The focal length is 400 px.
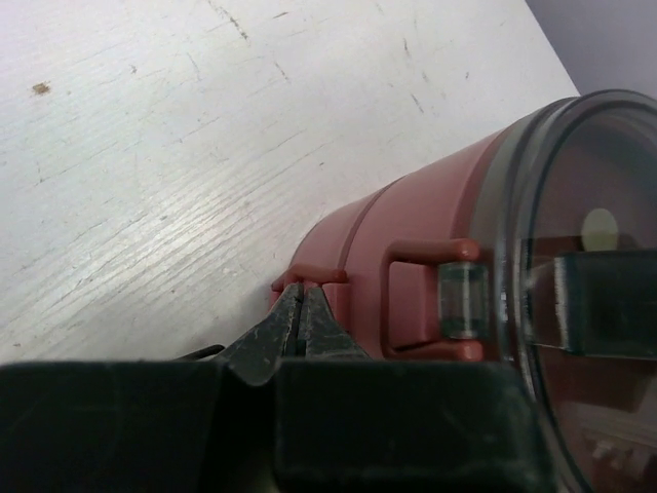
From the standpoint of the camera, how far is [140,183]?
7.99 inches

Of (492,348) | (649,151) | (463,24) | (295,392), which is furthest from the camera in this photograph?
(463,24)

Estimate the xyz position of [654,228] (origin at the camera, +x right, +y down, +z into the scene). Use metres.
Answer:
(0.115, -0.008, 0.138)

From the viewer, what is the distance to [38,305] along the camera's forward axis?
0.580 ft

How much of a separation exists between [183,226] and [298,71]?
12.4 centimetres

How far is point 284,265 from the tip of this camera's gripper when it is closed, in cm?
8.3

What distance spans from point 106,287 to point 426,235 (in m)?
0.152

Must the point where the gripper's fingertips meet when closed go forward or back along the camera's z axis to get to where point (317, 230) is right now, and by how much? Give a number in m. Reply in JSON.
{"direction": "forward", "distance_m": 0.069}

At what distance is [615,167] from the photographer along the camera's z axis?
12.8cm

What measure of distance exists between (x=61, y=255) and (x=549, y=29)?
0.467 meters

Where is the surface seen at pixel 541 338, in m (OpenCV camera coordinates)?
(0.052, 0.021, 0.095)

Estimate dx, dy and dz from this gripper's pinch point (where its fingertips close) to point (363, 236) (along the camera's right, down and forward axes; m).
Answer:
(0.022, -0.022, 0.004)

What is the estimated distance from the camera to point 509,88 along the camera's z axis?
34.0 cm

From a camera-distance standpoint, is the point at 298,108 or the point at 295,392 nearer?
the point at 295,392

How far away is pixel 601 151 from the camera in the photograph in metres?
0.123

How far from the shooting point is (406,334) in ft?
0.356

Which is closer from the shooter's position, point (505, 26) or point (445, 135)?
point (445, 135)

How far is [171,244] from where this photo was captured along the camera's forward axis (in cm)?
20.5

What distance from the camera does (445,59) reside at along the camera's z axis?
1.024 feet

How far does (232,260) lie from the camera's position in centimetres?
21.8

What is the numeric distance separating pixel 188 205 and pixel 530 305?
171 mm

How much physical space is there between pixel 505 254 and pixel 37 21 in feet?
0.768

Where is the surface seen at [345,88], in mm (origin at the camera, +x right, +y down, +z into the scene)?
(16, -107, 267)

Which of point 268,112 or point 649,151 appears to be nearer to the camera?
point 649,151

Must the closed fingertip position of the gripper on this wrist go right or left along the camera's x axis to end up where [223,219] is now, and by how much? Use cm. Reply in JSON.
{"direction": "left", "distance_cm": 4.8}

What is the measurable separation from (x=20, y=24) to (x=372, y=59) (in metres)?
0.202

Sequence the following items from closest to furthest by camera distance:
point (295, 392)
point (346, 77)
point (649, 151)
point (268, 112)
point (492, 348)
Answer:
point (295, 392) → point (492, 348) → point (649, 151) → point (268, 112) → point (346, 77)
